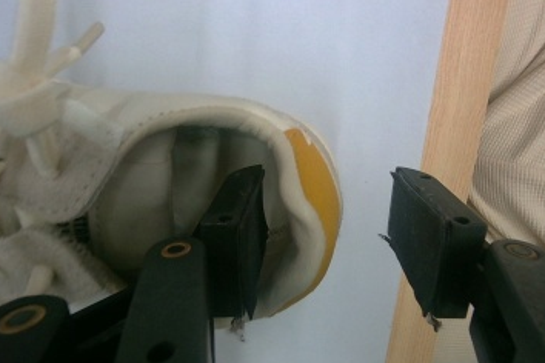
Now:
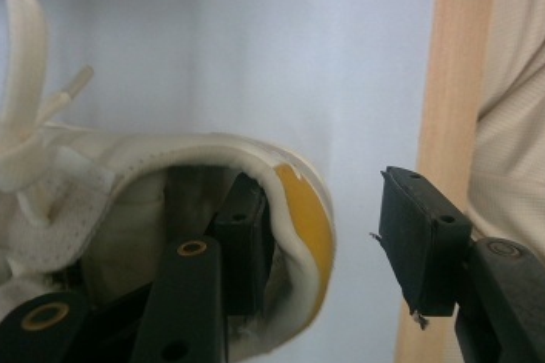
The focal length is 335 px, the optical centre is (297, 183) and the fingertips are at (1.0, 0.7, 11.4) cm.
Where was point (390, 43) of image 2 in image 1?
[405, 15]
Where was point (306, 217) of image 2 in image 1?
[315, 183]
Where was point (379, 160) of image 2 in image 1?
[387, 135]
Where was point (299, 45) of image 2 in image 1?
[311, 12]
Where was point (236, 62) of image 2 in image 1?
[246, 25]
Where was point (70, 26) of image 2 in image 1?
out of view
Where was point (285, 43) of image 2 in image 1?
[297, 10]
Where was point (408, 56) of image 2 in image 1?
[423, 29]
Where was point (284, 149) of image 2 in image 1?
[294, 117]
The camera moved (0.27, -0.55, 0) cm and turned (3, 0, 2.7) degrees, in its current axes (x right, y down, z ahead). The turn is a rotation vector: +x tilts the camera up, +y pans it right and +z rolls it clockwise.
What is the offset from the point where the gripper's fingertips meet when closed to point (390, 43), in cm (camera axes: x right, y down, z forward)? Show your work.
Match in image 1: (405, 15)
Lens distortion: small, but the shift is too small to rely on once the turn is undone
Depth by eye ≈ 14.2 cm
Right of the camera = (x - centre x) · depth / focal length = (390 - 297) · 14.2 / 335 = 3.9 cm
Down from the camera = (y - centre y) · depth / focal length = (43 - 183) · 14.2 / 335 = -5.9 cm
From the fingertips = (right, down, depth) - fingertips = (3.9, -5.9, 14.2) - (1.0, 0.7, 11.4) = (2.9, -6.6, 2.8) cm
Between the fingers? no
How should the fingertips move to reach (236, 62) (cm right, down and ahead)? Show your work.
Match in image 1: (246, 25)
Lens distortion: small
Without the rotation = (246, 25) rotated by (-3, 0, -2.7) degrees = (240, 48)
Shift in y = 48 - 62 = -14 px
Pixels from centre = 48 - 183 = -135 px
Depth = (focal length · move down - pixels from centre · move ahead) / shift = (335 · (-0.55) - (-135) · 0) / (-14) = (-184.25 - 0) / (-14) = -184.25 / (-14) = 13.2 cm
Right of the camera = (x - centre x) · depth / focal length = (236 - 297) · 13.2 / 335 = -2.4 cm
Down from the camera = (y - centre y) · depth / focal length = (62 - 183) · 13.2 / 335 = -4.8 cm
From the fingertips = (right, down, depth) - fingertips = (-2.4, -4.8, 13.2) - (1.0, 0.7, 11.4) = (-3.4, -5.5, 1.8) cm
Between the fingers? no
